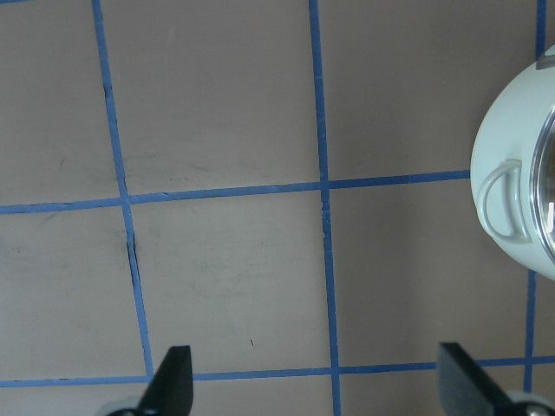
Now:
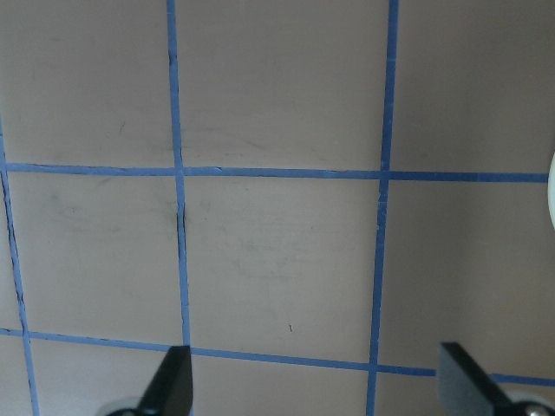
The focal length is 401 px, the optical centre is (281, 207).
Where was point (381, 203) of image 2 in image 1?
[324, 212]
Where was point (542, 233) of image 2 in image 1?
[473, 225]
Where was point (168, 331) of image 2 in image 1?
[130, 361]
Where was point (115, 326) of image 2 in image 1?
[74, 363]
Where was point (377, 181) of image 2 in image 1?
[319, 191]
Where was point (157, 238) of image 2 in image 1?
[109, 269]
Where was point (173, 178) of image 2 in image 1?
[120, 207]
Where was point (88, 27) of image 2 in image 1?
[17, 65]
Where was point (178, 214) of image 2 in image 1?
[128, 243]
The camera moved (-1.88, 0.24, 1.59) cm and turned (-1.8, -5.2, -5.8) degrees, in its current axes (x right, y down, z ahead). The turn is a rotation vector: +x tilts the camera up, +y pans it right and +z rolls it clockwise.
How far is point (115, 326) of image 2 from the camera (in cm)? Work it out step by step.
Match in image 1: (74, 363)
Lens distortion: small
With the camera's turn undone = (74, 363) rotated by (1.8, 5.2, 5.8) degrees = (107, 324)
Disparity in x = 107 − 115 = -8 px, too small to triangulate
Depth by eye ≈ 53.8 cm
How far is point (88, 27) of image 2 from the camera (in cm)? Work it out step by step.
Match in image 1: (17, 65)
Lens distortion: small
With the camera's turn undone = (17, 65) rotated by (1.8, 5.2, 5.8) degrees = (79, 35)
Disparity in x = 79 − 88 = -9 px, too small to triangulate
Depth by eye ≈ 46.2 cm
